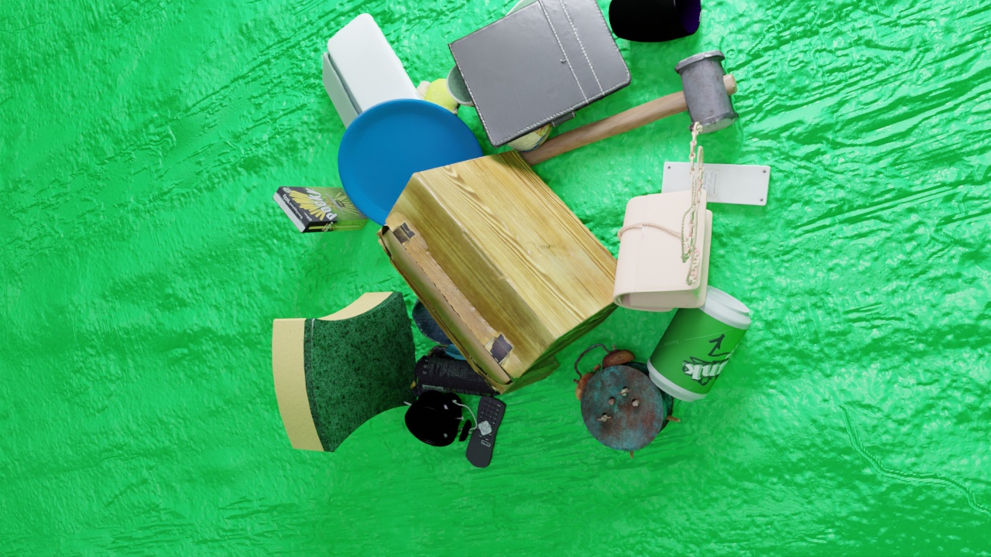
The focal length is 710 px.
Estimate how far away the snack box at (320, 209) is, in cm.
116.3
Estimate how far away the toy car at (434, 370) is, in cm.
116.3
